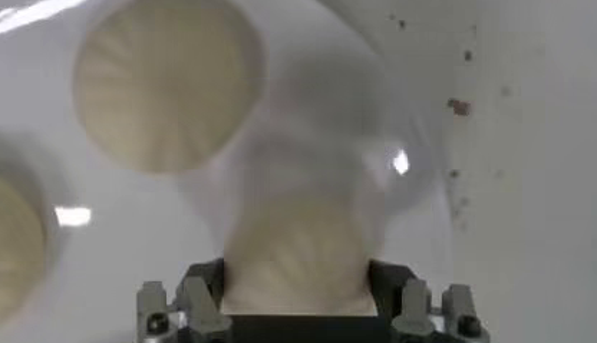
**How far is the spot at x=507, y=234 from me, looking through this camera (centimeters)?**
I'd estimate 31.7 cm.

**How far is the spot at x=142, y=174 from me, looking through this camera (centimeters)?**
I'd estimate 25.3 cm.

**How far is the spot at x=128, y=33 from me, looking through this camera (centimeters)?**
I'd estimate 23.6 cm.

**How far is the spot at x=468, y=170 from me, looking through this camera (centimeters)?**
I'd estimate 30.4 cm.

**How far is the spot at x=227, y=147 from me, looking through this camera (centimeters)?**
I'd estimate 26.3 cm.

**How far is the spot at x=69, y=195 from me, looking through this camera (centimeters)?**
I'd estimate 24.6 cm.

